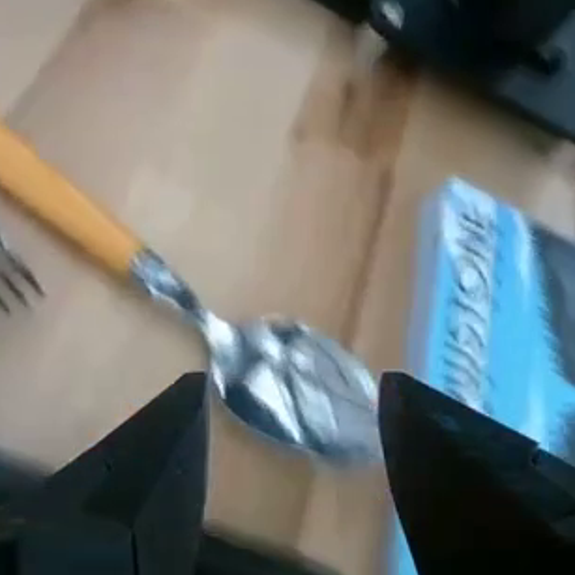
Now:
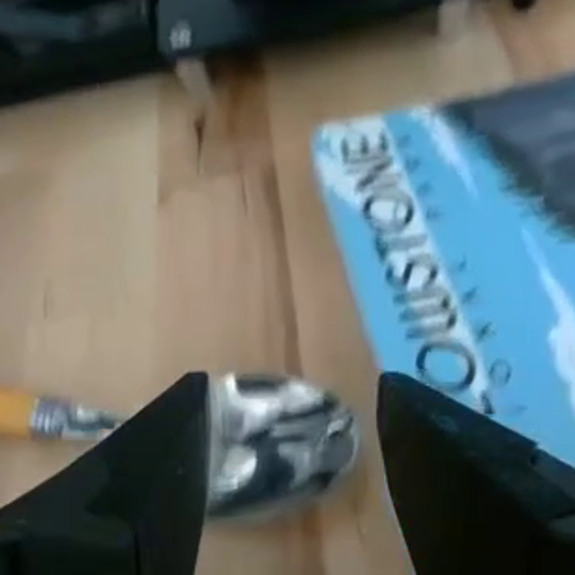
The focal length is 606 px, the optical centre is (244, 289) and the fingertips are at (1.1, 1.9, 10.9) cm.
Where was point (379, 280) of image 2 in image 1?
[442, 322]
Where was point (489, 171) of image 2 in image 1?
[539, 295]
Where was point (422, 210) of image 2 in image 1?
[490, 298]
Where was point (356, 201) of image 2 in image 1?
[454, 253]
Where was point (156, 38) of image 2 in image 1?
out of view
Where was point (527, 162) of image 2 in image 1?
[563, 306]
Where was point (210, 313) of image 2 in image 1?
[300, 262]
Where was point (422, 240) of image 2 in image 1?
[481, 321]
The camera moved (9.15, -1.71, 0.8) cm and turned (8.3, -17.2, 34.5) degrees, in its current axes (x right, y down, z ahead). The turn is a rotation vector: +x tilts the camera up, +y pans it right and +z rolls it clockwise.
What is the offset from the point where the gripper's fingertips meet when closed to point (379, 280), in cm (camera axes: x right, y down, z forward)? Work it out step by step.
Match in image 1: (442, 322)
Lens distortion: small
Corrected for the turn = (442, 322) rotated by (-8.3, 17.2, -34.5) degrees = (671, 220)
Parallax in x = 671 - 379 = 292 px
Pixels from centre = 671 - 244 = 427 px
Depth = (focal length * move right - pixels from centre * move ahead) / parallax = (606 * 9.15 - 427 * 0.8) / 292 = (5544.9 - 341.6) / 292 = 5203.3 / 292 = 17.8 cm
Right of the camera = (x - centre x) * depth / focal length = (379 - 244) * 17.8 / 606 = 4.0 cm
Down from the camera = (y - centre y) * depth / focal length = (280 - 289) * 17.8 / 606 = -0.3 cm
Offset = (right, down, depth) - fingertips = (4.0, -0.3, 17.8) - (1.1, 1.9, 10.9) = (2.9, -2.2, 6.9) cm
Between the fingers? no
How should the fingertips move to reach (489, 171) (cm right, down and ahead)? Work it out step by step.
Match in image 1: (539, 295)
Lens distortion: small
Corrected for the turn = (539, 295) rotated by (-8.3, 17.2, -34.5) degrees = (759, 124)
Parallax in x = 759 - 489 = 270 px
Pixels from centre = 759 - 244 = 515 px
Depth = (focal length * move right - pixels from centre * move ahead) / parallax = (606 * 9.15 - 515 * 0.8) / 270 = (5544.9 - 412) / 270 = 5132.9 / 270 = 19.0 cm
Right of the camera = (x - centre x) * depth / focal length = (489 - 244) * 19.0 / 606 = 7.7 cm
Down from the camera = (y - centre y) * depth / focal length = (171 - 289) * 19.0 / 606 = -3.7 cm
Offset = (right, down, depth) - fingertips = (7.7, -3.7, 19.0) - (1.1, 1.9, 10.9) = (6.6, -5.6, 8.1) cm
Between the fingers? no
